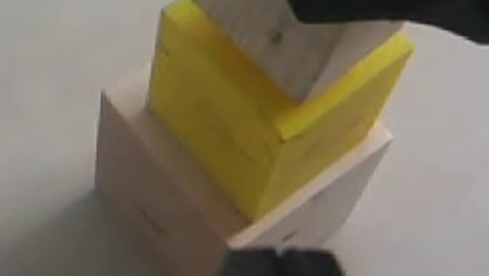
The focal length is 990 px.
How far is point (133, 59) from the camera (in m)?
0.469
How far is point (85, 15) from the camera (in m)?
0.479
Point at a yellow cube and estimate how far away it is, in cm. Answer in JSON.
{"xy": [262, 144], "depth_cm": 30.9}
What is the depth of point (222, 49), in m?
0.309
